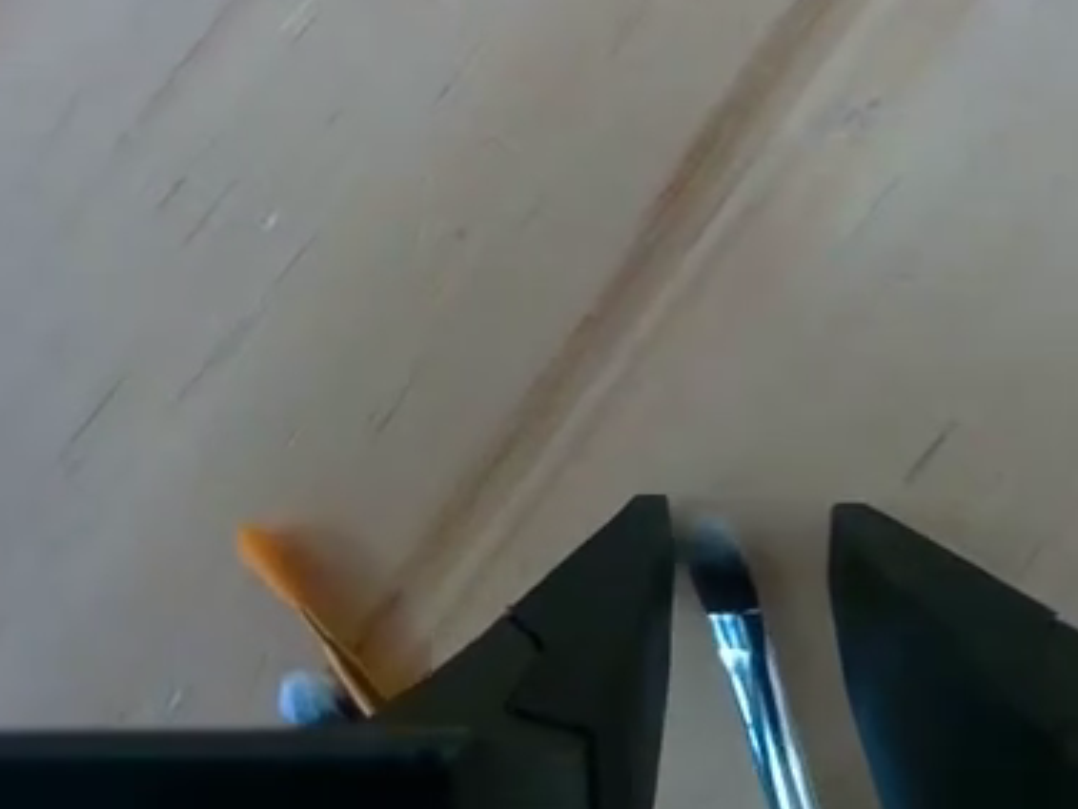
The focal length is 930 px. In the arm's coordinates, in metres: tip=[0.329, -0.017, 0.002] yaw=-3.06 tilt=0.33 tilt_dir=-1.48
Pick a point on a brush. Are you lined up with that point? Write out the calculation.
Brush: pixel (739, 670)
Where the gripper would land: (754, 538)
Offset right in the image ~ -0.001 m
Offset up in the image ~ -0.015 m
Image right, in the arm's axes = (cos(yaw), sin(yaw)) = (cos(-3.06), sin(-3.06)) = (-0.997, -0.082)
Image up, in the arm's axes = (-sin(yaw), cos(yaw)) = (0.082, -0.997)
Move = offset right * image right + offset up * image up = -0.001 * (-0.997, -0.082) + (-0.015) * (0.082, -0.997) = (0.000, 0.015) m
Target = tip + move = (0.329, -0.017) + (0.000, 0.015) = (0.329, -0.002) m
Length of the move = sqrt(0.000**2 + 0.015**2) = 0.015 m
Lined up (within 0.02 m)? 0.015 < 0.02, so yes
